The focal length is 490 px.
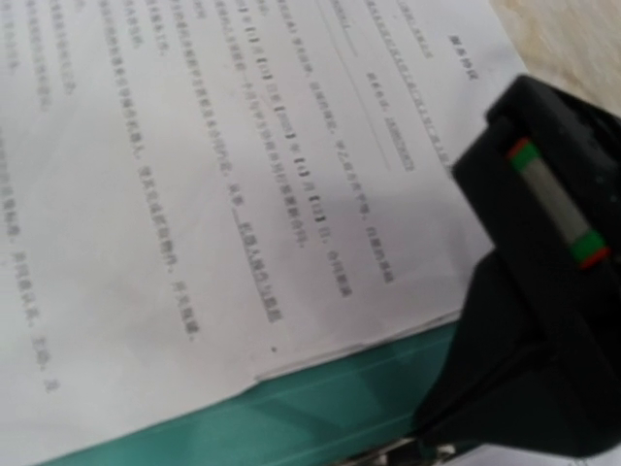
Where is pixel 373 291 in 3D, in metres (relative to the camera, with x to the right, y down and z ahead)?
(0.025, 0.021, 0.178)

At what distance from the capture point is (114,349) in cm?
14.5

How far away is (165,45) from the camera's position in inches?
7.07

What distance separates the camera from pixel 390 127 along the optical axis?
19.8cm

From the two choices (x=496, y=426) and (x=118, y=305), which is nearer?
(x=496, y=426)

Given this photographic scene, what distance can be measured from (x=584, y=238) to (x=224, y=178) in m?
0.121

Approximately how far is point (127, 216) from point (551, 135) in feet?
0.418

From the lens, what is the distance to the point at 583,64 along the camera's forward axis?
0.258 metres

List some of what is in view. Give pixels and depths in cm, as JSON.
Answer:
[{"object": "teal strip", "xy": [320, 408], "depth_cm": 16.1}]

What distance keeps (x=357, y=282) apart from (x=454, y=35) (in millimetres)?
133

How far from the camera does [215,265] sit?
0.163 meters

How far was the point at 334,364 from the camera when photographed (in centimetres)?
16.7

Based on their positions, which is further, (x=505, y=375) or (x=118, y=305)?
(x=118, y=305)

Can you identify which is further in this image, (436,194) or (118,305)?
(436,194)

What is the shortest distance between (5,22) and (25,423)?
0.141 m

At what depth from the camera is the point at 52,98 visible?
160 mm

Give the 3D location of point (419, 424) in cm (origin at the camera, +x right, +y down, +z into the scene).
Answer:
(3.7, 6.2, 15.2)

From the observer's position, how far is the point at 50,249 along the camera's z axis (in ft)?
0.482
